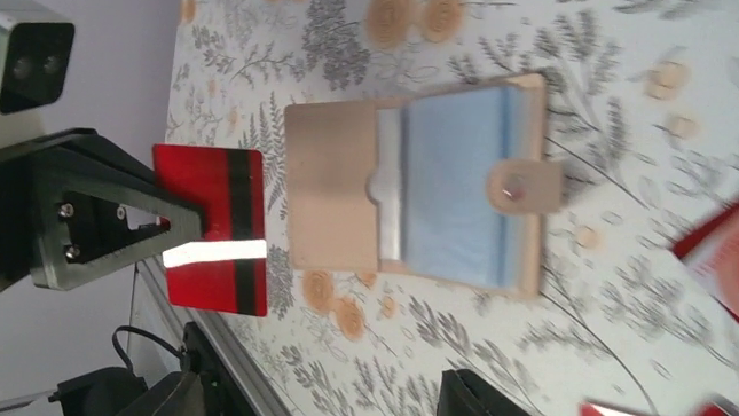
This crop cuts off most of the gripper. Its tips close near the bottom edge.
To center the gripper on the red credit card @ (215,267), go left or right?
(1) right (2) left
2
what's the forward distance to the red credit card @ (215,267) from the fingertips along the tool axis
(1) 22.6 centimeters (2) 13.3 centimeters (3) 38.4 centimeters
2
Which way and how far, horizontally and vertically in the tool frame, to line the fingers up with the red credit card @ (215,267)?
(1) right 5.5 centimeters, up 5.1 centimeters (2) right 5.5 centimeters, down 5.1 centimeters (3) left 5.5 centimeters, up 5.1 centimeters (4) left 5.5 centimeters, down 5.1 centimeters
4
